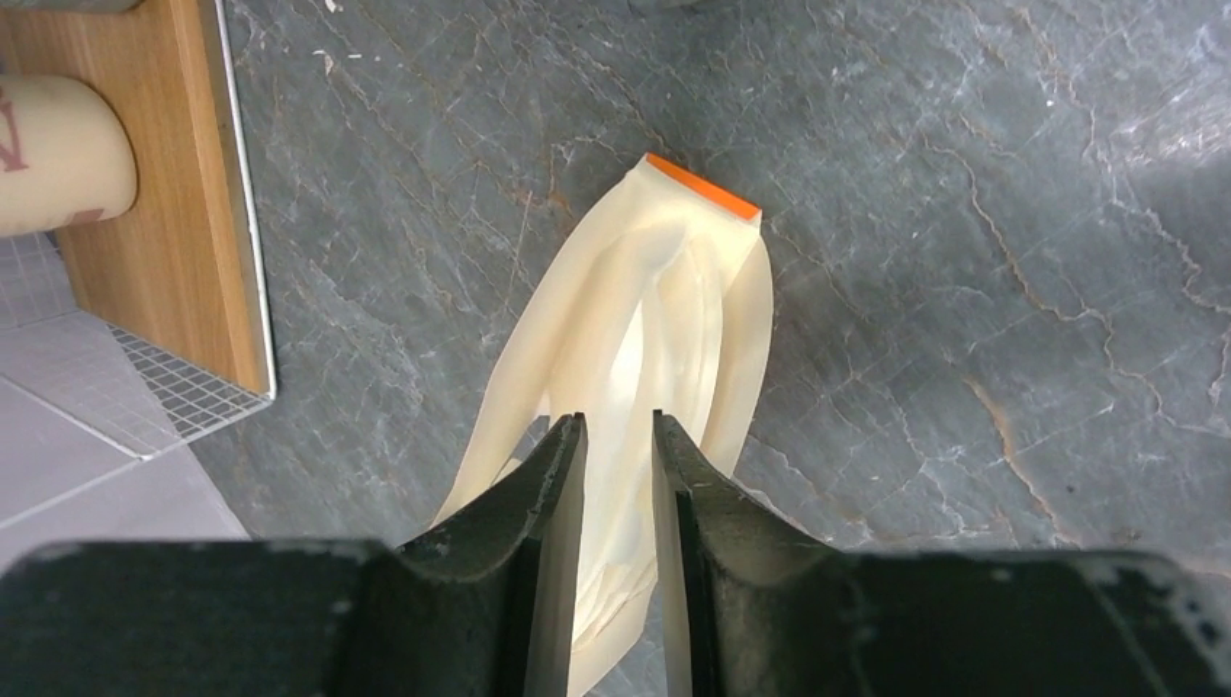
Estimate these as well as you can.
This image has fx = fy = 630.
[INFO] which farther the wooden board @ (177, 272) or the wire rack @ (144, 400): the wire rack
